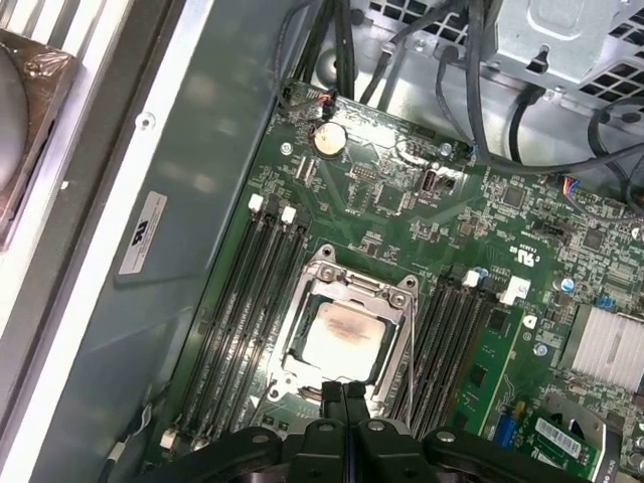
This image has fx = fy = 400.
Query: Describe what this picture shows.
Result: A black gripper reaches over a green motherboard inside an open metal computer case, with a processor in its socket, memory slots on both sides and dark cables along the top.
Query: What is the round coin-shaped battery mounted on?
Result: The green circuit board
Query: Please report the distance between the lens and the motherboard seen at (403,201). Give it in mm.
Result: 252 millimetres.
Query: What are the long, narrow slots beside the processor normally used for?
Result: They hold the computer's memory modules.
Query: Can you see whether the spot at pixel (389,124) or the spot at pixel (134,53) is farther from the camera?
Result: The spot at pixel (389,124).
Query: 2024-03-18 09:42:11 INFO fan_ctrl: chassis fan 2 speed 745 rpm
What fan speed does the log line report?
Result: The log line reports a fan speed of 745 rpm.
Query: At what distance from the camera does the spot at pixel (517,203) appear? Give it in mm.
Result: 254 millimetres.
